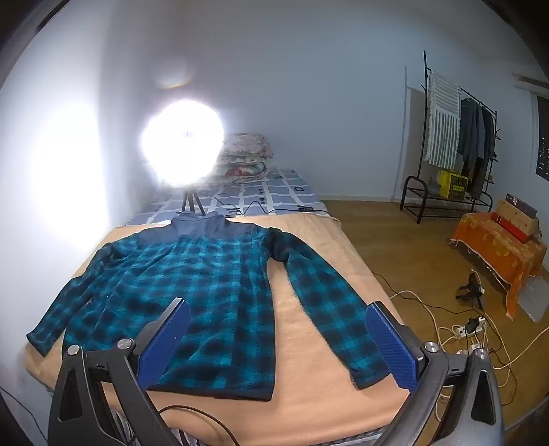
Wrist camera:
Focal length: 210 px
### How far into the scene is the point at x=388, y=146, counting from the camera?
189.1 cm

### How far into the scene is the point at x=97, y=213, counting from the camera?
69.1 cm

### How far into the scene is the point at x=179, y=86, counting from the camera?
128.7 cm

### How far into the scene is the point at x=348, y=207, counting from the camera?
198.3 cm

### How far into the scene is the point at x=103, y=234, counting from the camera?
72.2 cm

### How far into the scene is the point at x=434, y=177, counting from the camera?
198.7 cm

